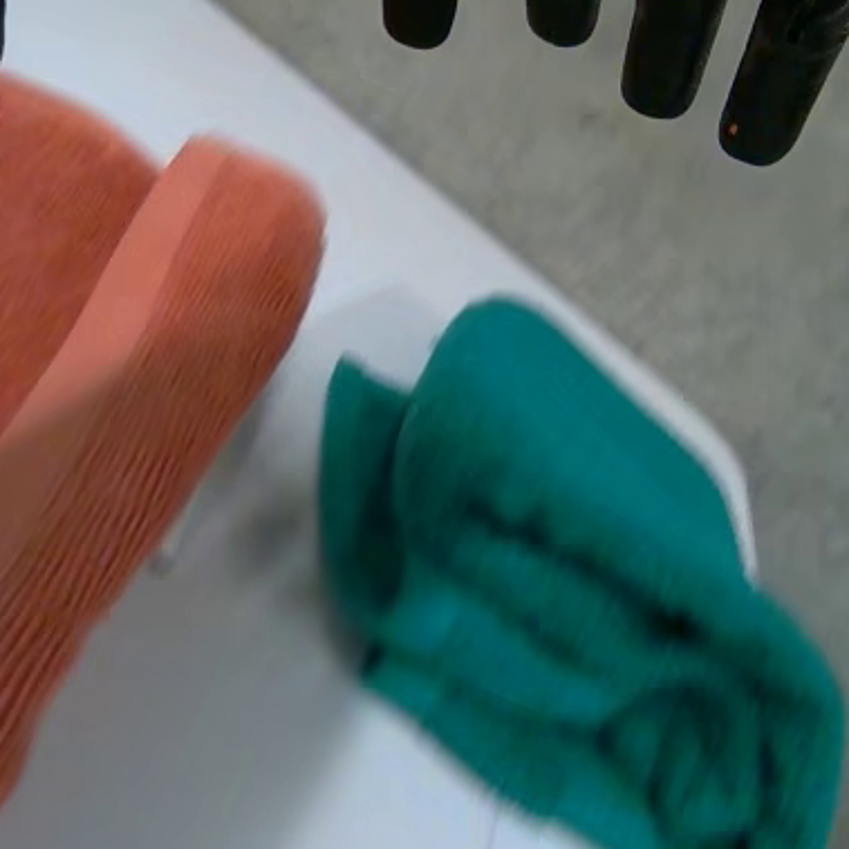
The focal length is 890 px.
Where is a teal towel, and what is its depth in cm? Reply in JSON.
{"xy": [534, 554], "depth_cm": 24.4}
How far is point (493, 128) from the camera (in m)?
0.618
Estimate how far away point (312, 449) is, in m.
0.316
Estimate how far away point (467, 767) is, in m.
0.251
